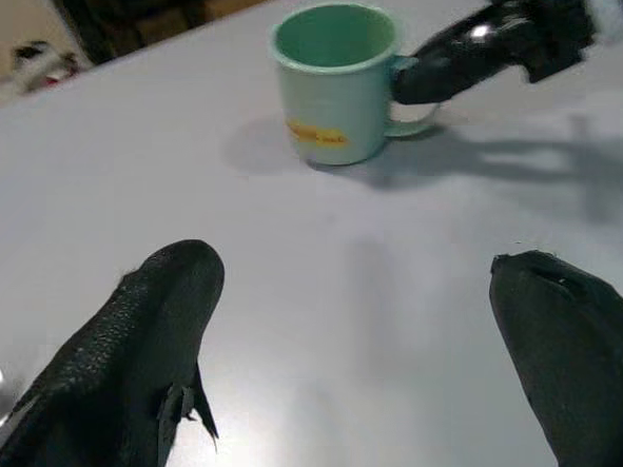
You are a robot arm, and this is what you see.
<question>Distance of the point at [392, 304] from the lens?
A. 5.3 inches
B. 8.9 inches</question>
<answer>B. 8.9 inches</answer>
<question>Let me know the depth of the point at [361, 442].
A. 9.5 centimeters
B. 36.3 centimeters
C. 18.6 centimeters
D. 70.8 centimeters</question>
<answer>C. 18.6 centimeters</answer>
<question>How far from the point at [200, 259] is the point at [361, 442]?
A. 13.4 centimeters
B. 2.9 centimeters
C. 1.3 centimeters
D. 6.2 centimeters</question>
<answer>A. 13.4 centimeters</answer>
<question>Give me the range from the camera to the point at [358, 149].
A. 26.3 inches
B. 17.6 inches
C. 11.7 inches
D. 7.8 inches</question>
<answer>C. 11.7 inches</answer>
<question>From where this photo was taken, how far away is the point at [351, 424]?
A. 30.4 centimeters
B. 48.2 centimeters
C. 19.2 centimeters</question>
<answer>C. 19.2 centimeters</answer>
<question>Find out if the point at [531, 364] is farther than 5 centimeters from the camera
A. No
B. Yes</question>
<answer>B. Yes</answer>
